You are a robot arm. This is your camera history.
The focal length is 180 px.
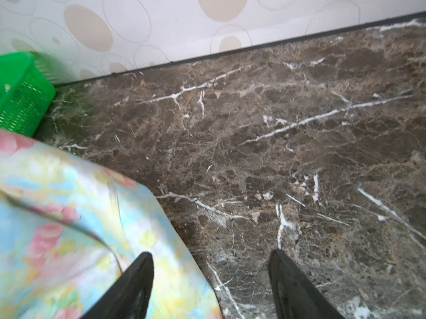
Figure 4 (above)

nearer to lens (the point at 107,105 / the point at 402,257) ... point at 402,257
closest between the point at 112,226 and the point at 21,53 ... point at 112,226
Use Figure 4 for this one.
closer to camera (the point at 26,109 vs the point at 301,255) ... point at 301,255
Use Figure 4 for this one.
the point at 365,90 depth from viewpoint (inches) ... 12.0
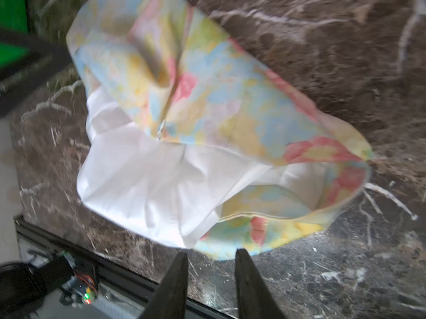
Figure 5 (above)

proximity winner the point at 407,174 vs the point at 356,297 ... point at 407,174
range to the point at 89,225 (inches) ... 15.5
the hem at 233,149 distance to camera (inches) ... 6.1
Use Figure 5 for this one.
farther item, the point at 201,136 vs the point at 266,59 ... point at 266,59
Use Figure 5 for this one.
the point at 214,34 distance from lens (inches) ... 7.4
